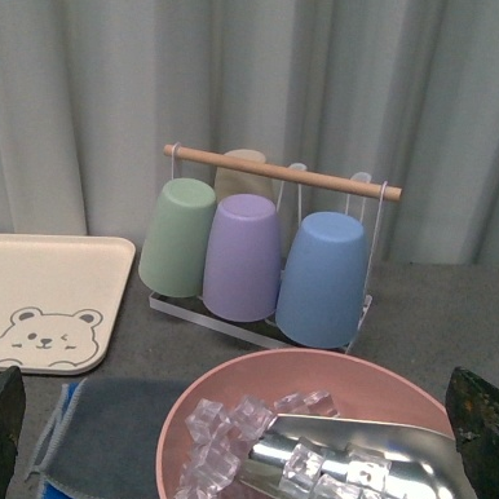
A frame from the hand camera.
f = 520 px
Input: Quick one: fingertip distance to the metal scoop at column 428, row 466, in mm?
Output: 267 mm
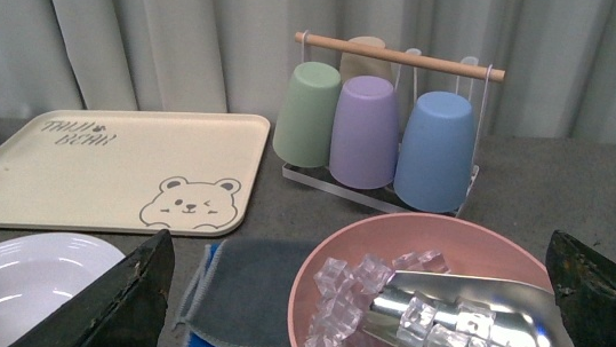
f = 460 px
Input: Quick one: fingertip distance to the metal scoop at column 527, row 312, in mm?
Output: 266 mm
